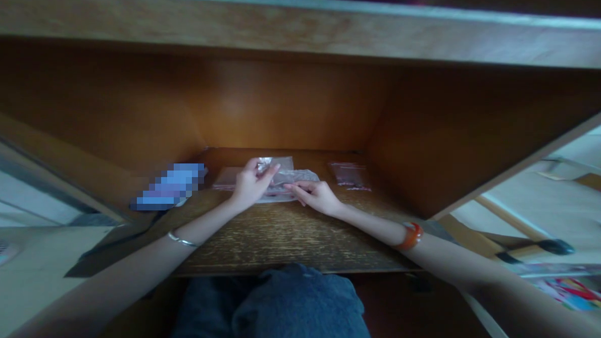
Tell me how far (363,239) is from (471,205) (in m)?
0.352

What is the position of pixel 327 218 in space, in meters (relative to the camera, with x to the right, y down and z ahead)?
(0.053, 0.131, 0.326)

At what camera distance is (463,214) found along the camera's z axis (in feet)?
1.439

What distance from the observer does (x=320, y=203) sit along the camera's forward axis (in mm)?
292

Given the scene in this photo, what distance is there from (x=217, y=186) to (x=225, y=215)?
0.436ft

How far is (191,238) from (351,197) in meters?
0.323

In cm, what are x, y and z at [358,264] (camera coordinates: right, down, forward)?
(8.8, 19.5, 25.5)

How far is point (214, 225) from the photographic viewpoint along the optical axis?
0.830 feet

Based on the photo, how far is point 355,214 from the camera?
286 millimetres

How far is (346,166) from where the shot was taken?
18.05 inches

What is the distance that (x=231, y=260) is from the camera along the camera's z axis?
24.1 cm

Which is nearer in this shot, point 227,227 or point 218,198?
point 227,227

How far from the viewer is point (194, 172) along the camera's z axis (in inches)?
14.84

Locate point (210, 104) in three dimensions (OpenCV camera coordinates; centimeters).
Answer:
(-27.3, -25.9, 47.1)

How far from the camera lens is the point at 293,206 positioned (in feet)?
1.135

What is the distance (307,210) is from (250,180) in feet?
0.478

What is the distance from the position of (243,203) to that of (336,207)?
16.4cm

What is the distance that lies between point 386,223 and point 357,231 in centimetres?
6.0

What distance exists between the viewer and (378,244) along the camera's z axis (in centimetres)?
28.6
